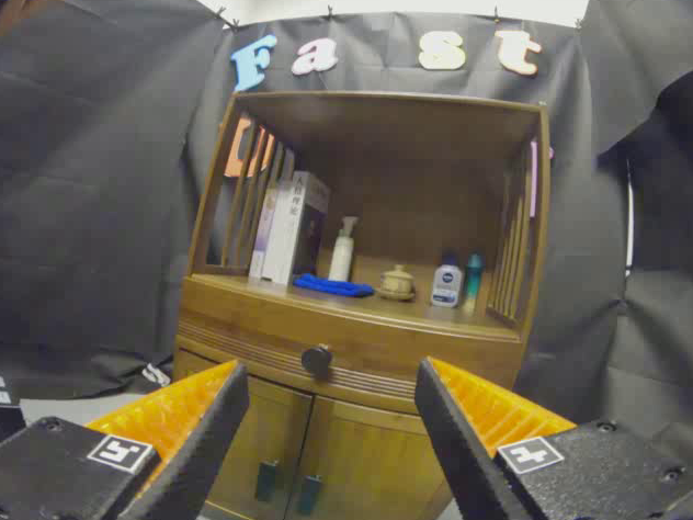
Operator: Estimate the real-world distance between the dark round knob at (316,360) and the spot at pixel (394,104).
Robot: 47.8 centimeters.
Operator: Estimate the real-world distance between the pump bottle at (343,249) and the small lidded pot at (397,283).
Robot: 15.9 centimeters.
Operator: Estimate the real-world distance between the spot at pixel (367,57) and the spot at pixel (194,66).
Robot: 80.7 centimeters.
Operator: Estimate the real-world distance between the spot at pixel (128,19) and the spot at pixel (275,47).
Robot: 74.8 centimeters.
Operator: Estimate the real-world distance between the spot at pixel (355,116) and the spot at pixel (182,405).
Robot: 62.7 centimeters.
